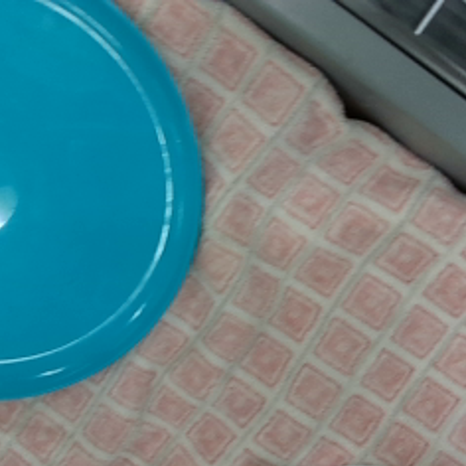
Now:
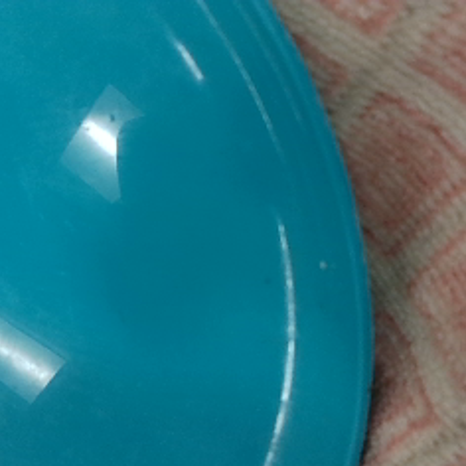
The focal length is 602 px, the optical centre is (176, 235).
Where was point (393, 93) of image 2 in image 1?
[198, 76]
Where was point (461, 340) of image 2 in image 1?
[229, 156]
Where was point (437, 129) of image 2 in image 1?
[212, 87]
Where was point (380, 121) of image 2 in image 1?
[194, 86]
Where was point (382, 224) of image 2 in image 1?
[199, 123]
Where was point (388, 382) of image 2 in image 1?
[208, 179]
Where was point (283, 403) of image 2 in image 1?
[171, 199]
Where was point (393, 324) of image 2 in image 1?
[207, 158]
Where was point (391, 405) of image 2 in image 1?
[210, 186]
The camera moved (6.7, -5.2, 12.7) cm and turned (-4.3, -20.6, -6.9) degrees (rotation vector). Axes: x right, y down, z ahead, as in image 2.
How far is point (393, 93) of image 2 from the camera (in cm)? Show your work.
Same point in image 1: (198, 76)
Lens distortion: small
With the camera's turn undone = (198, 76) rotated by (4.3, 20.6, 6.9) degrees = (456, 28)
Parallax in y = 28 − 93 = -65 px
Pixels from centre = 28 − 235 = -207 px
Depth = (focal length × move down − pixels from centre × move ahead) / parallax = (602 × (-5.2) − (-207) × 12.7) / (-65) = (-3130.4 − (-2628.9)) / (-65) = -501.5 / (-65) = 7.7 cm
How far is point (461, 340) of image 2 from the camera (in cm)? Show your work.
Same point in image 1: (229, 156)
Lens distortion: small
With the camera's turn undone = (229, 156) rotated by (4.3, 20.6, 6.9) degrees = (481, 120)
Parallax in y = 120 − 340 = -220 px
Pixels from centre = 120 − 235 = -115 px
Depth = (focal length × move down − pixels from centre × move ahead) / parallax = (602 × (-5.2) − (-115) × 12.7) / (-220) = (-3130.4 − (-1460.5)) / (-220) = -1669.9 / (-220) = 7.6 cm
